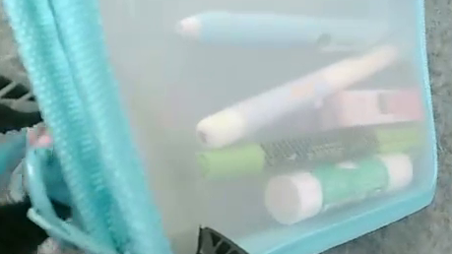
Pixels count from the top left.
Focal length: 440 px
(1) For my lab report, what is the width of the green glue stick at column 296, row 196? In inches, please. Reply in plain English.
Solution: Looks like 0.7 in.
